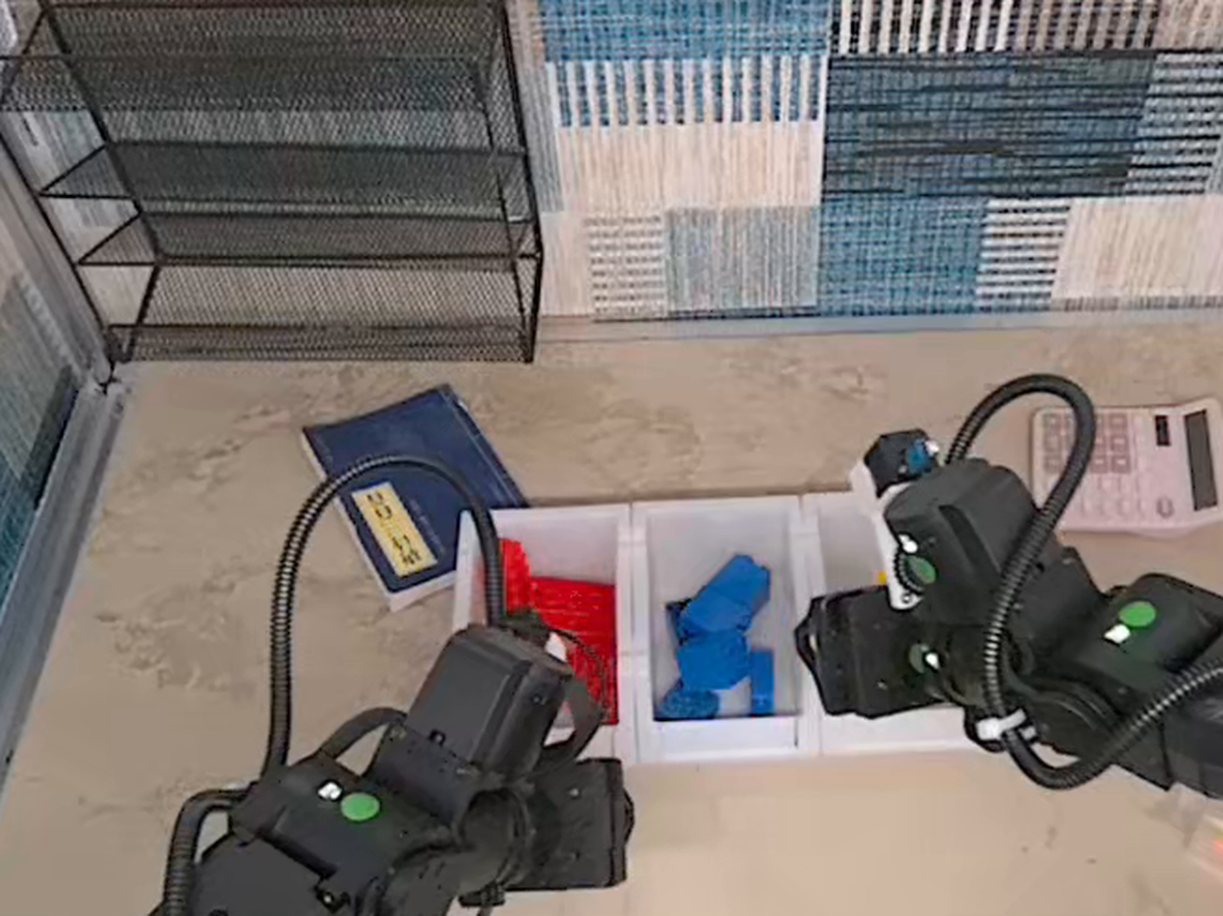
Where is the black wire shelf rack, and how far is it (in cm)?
(247, 144), 111.4 cm
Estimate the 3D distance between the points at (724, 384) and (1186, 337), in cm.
40.2
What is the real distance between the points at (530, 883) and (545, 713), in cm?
11.5
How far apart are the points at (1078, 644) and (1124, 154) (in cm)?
65.7
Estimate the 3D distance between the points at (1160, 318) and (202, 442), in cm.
82.3
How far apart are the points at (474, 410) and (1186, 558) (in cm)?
57.4
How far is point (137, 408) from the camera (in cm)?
119.5
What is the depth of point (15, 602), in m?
1.119
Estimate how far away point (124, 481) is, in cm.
113.5
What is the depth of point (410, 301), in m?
1.245
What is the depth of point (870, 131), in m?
1.128
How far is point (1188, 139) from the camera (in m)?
1.141
